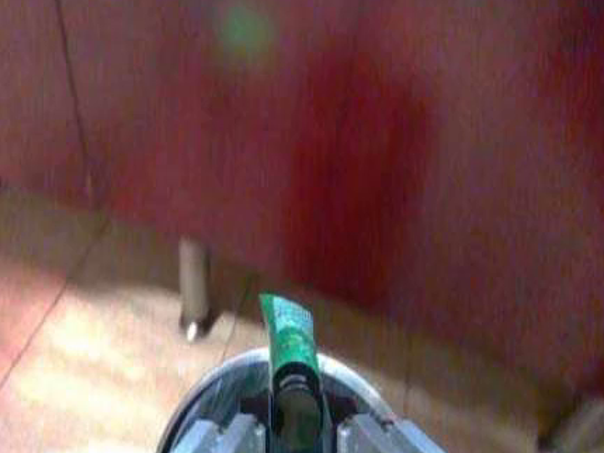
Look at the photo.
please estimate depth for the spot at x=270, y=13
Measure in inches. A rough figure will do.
18 in or so.
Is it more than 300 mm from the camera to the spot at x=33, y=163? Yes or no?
Yes
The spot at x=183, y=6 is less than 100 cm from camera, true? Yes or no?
Yes
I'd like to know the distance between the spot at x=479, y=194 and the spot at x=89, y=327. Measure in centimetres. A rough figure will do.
They're about 65 cm apart.
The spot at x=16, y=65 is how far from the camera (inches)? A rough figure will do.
It's roughly 22 in from the lens.
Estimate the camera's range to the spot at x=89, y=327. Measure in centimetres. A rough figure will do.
The depth is 78 cm.
